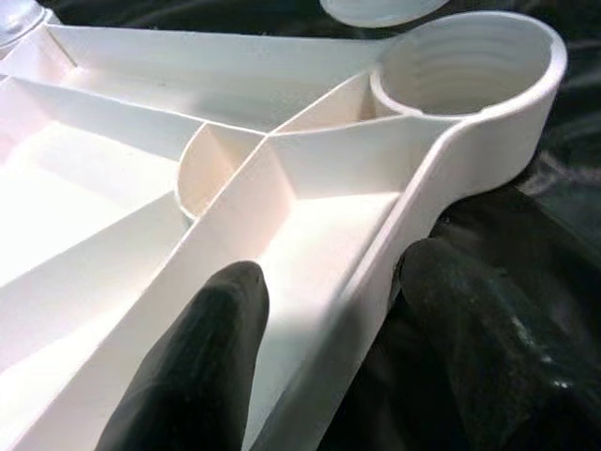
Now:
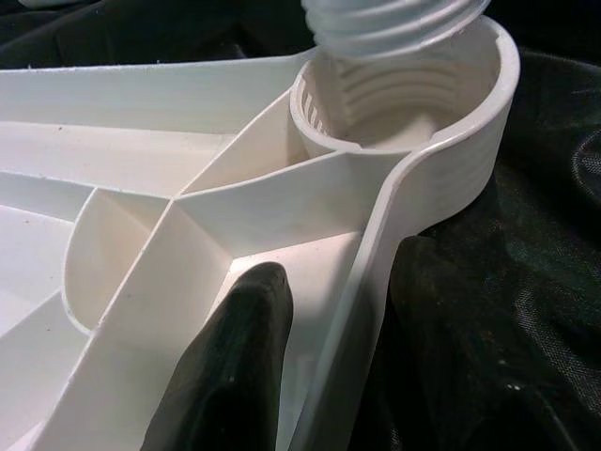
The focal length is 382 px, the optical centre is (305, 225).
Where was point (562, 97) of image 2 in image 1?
out of view
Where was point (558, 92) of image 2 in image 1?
out of view
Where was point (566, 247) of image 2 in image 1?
out of view
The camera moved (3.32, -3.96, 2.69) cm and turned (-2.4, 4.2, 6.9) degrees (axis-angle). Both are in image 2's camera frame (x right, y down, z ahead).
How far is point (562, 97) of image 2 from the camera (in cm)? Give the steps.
Match in image 1: out of view, so can't triangulate
Estimated depth ≈ 12.4 cm
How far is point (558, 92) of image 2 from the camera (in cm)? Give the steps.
Match in image 1: out of view, so can't triangulate
Estimated depth ≈ 12.5 cm
